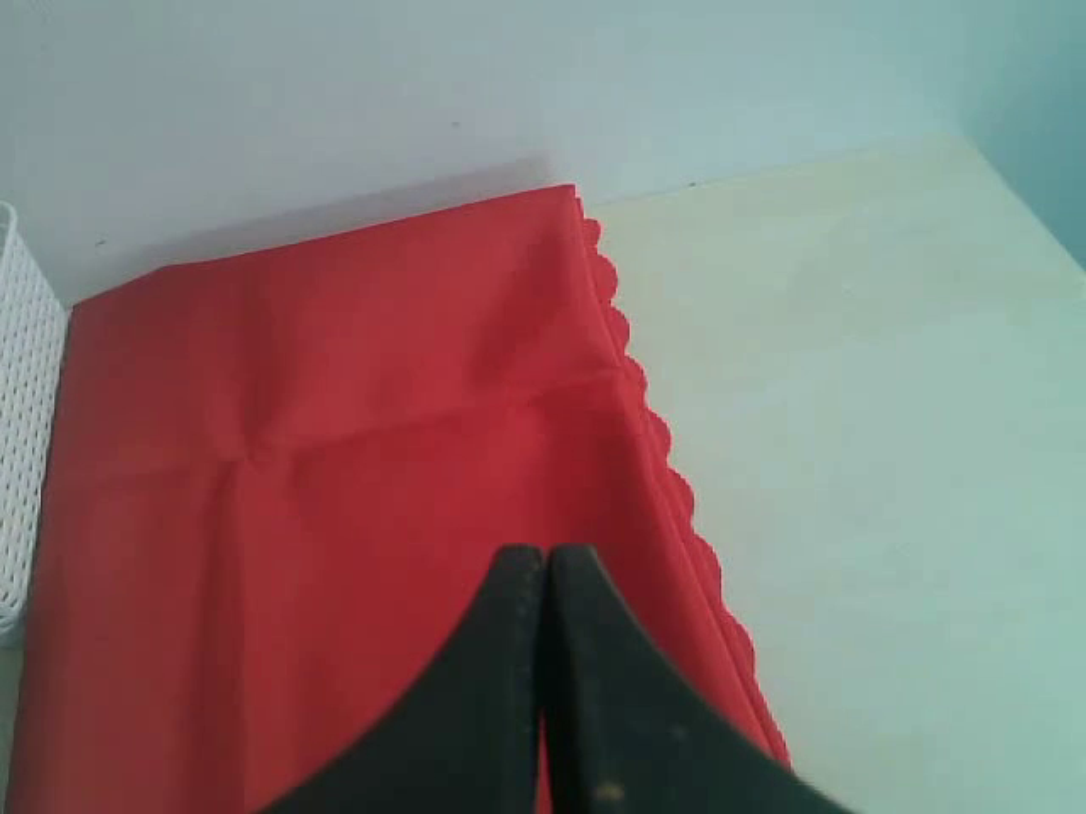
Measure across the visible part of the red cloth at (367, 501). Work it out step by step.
Real size ≈ 30.0 cm
Endpoints: (42, 533), (672, 473)
Apparent size = sqrt((672 - 42)^2 + (533 - 473)^2) = 633 px
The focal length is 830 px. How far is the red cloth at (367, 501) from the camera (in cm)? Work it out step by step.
Depth = focal length * real size / apparent size = 830 * 30.0 / 633 = 39.3 cm
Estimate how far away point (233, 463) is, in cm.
42.0
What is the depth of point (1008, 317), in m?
0.465
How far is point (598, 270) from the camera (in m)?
0.474
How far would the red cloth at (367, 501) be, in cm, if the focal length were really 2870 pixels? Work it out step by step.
Depth = focal length * real size / apparent size = 2870 * 30.0 / 633 = 136.0 cm
